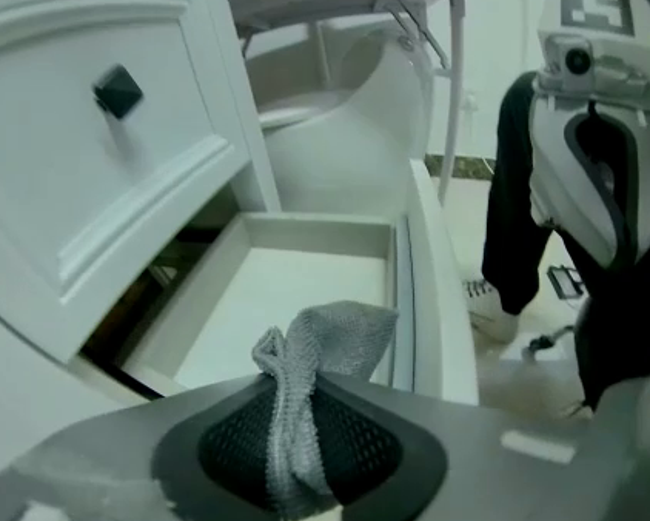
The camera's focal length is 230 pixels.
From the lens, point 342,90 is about 573 mm away.
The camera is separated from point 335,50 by 829 mm.
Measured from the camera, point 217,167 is 216 mm away.
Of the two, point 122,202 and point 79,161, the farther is point 122,202.
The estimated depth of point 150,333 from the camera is 182 mm.
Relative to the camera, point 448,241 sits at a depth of 149 mm.
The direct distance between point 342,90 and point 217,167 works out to 549 mm.
